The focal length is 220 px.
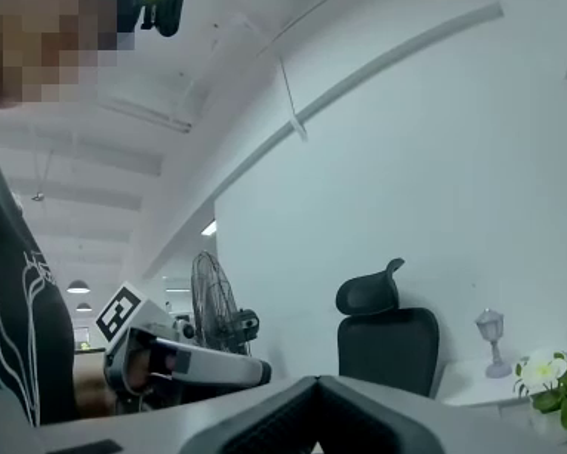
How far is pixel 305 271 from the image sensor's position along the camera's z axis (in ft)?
3.53

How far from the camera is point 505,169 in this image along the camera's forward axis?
20.84 inches

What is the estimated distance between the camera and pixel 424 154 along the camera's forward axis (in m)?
0.75

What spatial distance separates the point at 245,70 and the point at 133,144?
1.85 meters

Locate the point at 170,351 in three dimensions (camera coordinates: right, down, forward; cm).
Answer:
(-9.8, 9.9, 16.4)

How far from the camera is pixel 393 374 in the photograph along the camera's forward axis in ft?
1.54

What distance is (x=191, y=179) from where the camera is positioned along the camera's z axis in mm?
2207

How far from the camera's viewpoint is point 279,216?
4.196 feet

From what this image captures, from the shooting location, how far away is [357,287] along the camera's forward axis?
2.234 feet

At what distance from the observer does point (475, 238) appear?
1.887 feet

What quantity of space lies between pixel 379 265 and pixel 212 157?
1.69 metres

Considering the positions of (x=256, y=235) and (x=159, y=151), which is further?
(x=159, y=151)

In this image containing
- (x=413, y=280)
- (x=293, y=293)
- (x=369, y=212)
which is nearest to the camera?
(x=413, y=280)

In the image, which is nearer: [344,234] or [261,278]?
[344,234]

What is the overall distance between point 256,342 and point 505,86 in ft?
5.78

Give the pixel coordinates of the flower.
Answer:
(555, 383)

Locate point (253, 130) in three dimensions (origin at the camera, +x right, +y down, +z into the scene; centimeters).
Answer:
(-21.5, -66.7, 154.0)

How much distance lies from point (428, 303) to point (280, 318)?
0.76 m
